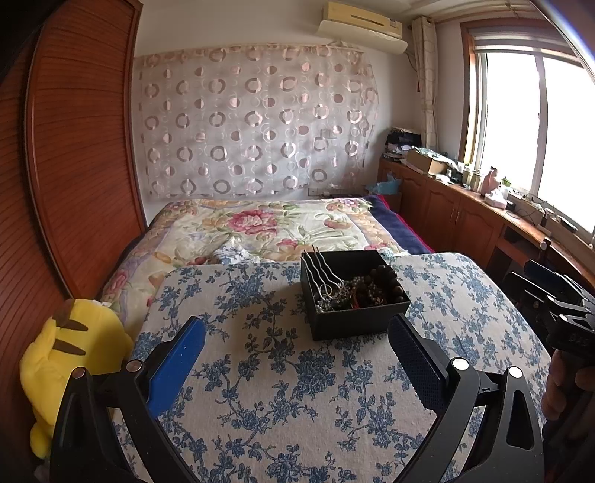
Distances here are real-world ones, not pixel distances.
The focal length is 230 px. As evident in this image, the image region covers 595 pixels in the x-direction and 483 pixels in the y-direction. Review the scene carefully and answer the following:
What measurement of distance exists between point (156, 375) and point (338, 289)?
11.90 inches

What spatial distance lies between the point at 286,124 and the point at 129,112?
137.0 centimetres

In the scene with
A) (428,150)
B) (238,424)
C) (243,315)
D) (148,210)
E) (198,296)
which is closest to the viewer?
(238,424)

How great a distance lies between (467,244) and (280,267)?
143.8 cm

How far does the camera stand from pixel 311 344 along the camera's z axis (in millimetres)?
279

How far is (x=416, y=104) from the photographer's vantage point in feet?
5.932

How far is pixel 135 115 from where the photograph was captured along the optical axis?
142.6cm

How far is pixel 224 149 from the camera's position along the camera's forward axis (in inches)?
72.36

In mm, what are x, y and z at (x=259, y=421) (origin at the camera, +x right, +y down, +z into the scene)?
(-40, 175, 188)

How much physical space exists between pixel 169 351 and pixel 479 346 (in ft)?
1.284

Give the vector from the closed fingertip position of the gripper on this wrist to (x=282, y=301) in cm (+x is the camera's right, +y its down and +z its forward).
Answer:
(-2.2, 3.9, 21.3)

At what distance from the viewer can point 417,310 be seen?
1.066 feet

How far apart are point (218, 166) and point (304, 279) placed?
75.86 inches

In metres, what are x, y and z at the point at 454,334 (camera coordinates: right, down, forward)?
(0.243, 0.127, 0.276)

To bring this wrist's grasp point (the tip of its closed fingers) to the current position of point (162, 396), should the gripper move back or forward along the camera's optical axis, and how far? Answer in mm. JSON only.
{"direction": "back", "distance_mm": 70}

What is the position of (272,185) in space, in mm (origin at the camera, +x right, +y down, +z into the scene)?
(-235, -643, 2118)

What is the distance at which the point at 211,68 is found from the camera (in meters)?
1.406

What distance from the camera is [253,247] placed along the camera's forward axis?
996 millimetres

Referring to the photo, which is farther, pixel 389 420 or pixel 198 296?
pixel 198 296

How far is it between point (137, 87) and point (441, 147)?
2937 millimetres

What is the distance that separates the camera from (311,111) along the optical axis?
1796 millimetres

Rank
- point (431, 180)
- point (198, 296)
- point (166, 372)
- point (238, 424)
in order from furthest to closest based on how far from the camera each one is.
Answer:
1. point (431, 180)
2. point (198, 296)
3. point (238, 424)
4. point (166, 372)

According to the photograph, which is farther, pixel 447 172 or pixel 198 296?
pixel 447 172

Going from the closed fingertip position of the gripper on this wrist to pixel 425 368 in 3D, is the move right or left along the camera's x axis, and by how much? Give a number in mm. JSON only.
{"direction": "right", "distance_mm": 49}

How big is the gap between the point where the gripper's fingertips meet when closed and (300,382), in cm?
15.3

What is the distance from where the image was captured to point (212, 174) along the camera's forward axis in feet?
6.351

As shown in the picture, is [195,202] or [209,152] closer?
[195,202]
